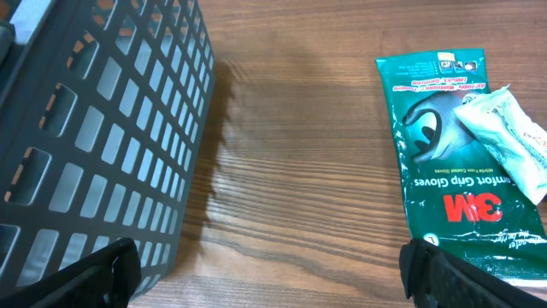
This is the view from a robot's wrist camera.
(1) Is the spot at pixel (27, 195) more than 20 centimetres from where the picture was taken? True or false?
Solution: false
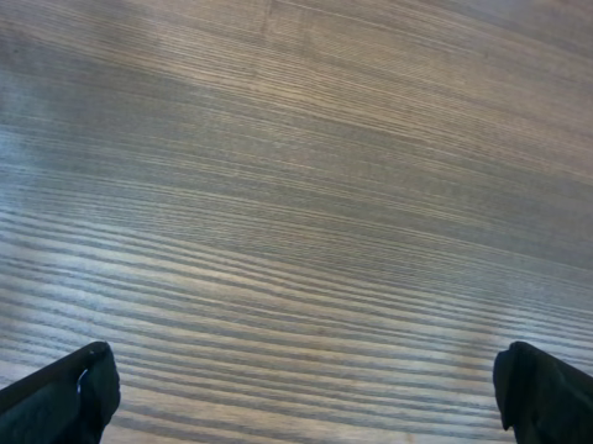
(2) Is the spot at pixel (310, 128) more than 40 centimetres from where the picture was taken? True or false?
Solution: false
